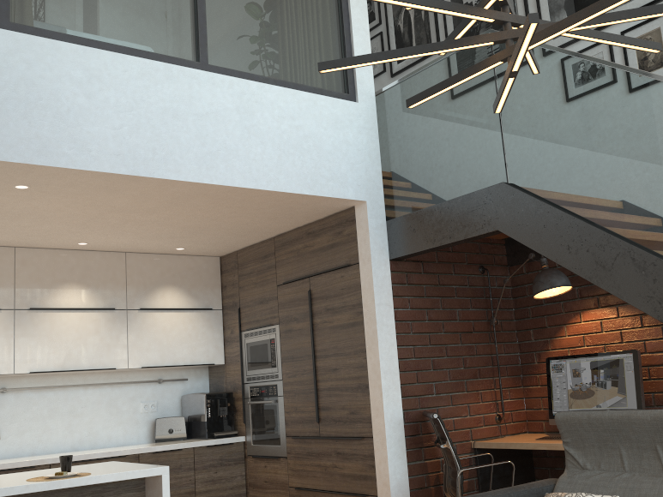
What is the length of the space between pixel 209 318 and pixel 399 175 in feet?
7.70

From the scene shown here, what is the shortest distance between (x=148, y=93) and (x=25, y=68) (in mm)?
668

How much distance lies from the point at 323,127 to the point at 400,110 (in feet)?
1.86

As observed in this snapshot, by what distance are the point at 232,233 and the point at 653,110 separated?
3.21 metres

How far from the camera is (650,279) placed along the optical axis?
3587mm

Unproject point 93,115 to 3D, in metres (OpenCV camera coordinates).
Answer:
(-1.27, -0.72, 4.08)

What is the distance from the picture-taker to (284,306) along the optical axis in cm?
587

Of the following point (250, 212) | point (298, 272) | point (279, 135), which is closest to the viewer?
point (279, 135)

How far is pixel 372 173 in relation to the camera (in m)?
5.19

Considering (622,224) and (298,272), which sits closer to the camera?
(622,224)

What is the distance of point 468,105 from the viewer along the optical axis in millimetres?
4660

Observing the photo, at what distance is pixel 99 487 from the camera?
395 centimetres

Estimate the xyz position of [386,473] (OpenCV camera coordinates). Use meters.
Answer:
(0.35, 1.42, 4.81)

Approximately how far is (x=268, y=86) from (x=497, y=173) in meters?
1.53

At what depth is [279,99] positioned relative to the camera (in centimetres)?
483

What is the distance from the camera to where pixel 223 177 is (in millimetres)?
4483

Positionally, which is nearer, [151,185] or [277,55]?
[151,185]

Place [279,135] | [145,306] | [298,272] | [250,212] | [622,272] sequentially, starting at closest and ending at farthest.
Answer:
[622,272] → [279,135] → [250,212] → [298,272] → [145,306]

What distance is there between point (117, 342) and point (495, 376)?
9.65ft

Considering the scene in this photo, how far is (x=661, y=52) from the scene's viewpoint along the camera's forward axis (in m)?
4.88

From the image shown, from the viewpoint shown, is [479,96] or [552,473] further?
[552,473]

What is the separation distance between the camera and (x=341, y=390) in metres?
5.23

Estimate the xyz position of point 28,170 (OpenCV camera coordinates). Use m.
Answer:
(-1.56, -0.40, 3.93)
